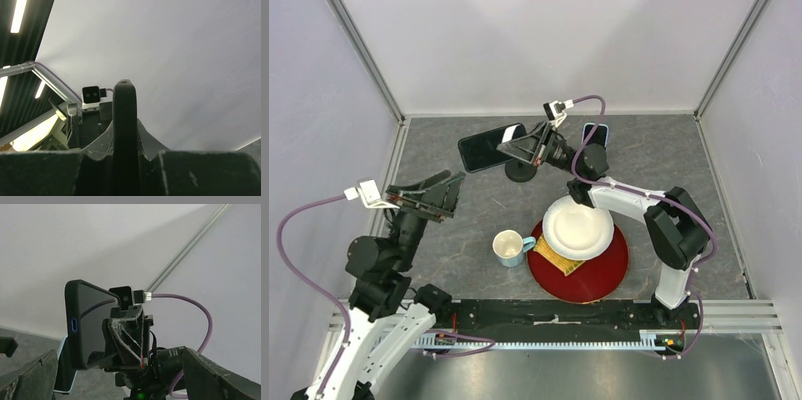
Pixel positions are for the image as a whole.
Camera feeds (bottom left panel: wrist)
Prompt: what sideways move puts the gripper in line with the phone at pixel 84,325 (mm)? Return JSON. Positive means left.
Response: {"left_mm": 29}

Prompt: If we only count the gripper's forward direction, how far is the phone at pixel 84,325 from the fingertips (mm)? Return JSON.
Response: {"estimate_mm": 42}

